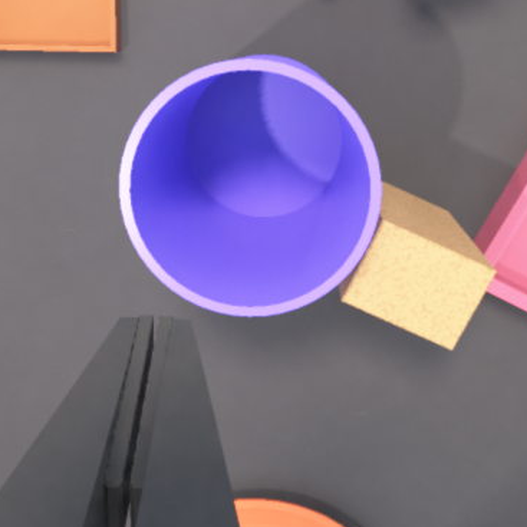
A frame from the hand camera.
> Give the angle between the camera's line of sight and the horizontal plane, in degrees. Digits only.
73
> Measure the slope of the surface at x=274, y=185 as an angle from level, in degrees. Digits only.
0
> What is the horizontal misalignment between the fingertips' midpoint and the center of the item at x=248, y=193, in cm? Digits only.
1.1
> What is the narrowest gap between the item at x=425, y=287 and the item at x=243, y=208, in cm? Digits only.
0.6
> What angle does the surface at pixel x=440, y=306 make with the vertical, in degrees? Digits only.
90
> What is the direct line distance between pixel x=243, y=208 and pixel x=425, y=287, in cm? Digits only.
12.7
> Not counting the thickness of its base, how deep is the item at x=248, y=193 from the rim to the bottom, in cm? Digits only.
12.7
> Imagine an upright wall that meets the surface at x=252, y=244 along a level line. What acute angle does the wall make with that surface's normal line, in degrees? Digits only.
89
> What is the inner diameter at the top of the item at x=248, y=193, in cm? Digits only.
8.4
